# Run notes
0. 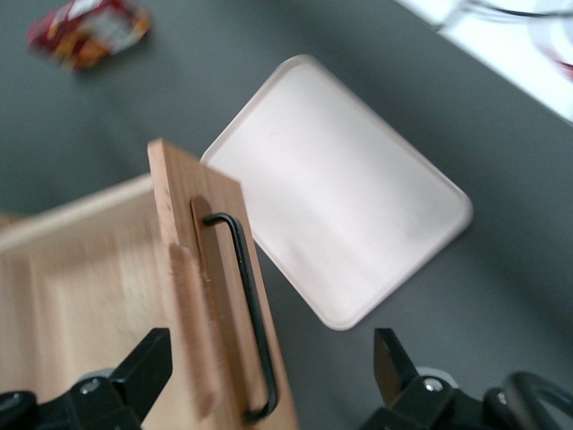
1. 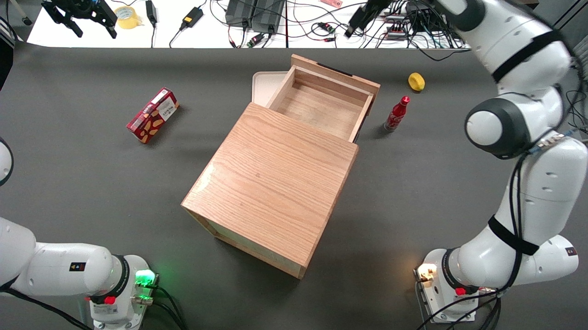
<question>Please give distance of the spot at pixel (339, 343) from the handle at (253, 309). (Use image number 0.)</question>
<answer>32.8 centimetres.</answer>
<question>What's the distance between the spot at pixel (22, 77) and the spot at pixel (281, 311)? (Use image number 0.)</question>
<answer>84.2 centimetres.</answer>
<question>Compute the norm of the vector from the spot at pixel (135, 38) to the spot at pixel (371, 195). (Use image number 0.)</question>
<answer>59.2 centimetres.</answer>
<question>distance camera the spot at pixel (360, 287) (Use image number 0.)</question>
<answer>51.1 centimetres.</answer>
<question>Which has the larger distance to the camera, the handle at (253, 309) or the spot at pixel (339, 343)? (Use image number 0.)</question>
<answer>The spot at pixel (339, 343).</answer>
